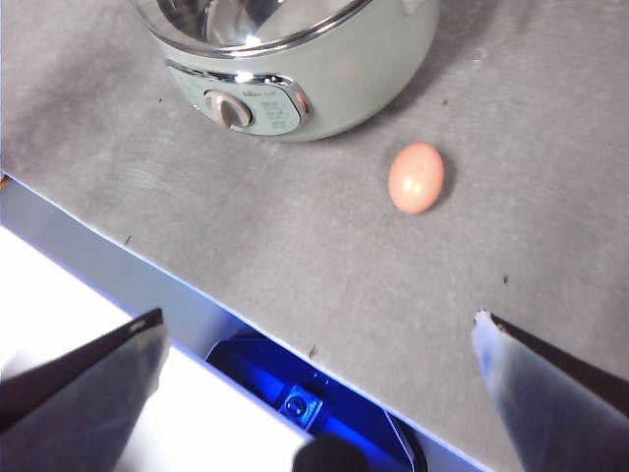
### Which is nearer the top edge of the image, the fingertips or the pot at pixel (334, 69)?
The pot at pixel (334, 69) is closer to the top edge than the fingertips.

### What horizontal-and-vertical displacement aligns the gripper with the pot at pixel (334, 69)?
Move 9 mm right and 68 mm up.

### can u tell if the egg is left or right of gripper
I'd say right.

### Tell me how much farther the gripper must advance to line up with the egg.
Roughly 224 mm.

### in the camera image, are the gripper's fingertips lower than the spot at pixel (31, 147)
Yes.

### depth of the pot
Its depth is about 317 mm.

